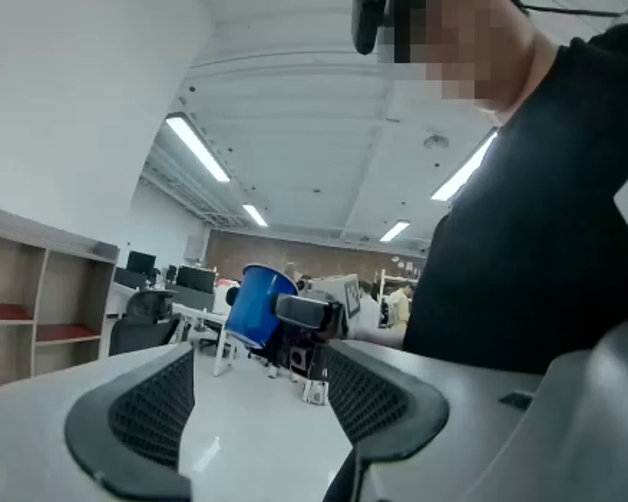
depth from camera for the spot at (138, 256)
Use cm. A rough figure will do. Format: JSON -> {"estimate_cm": 264}
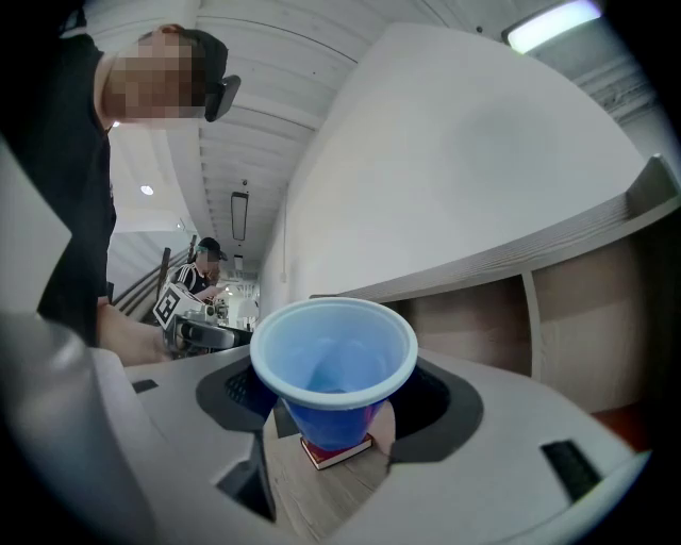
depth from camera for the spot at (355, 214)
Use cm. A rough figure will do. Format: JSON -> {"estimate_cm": 63}
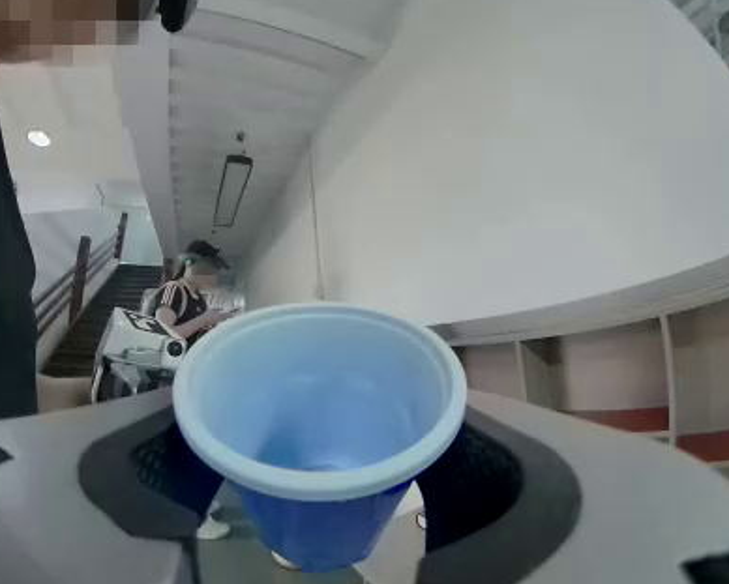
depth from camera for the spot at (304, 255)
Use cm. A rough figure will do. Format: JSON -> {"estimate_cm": 212}
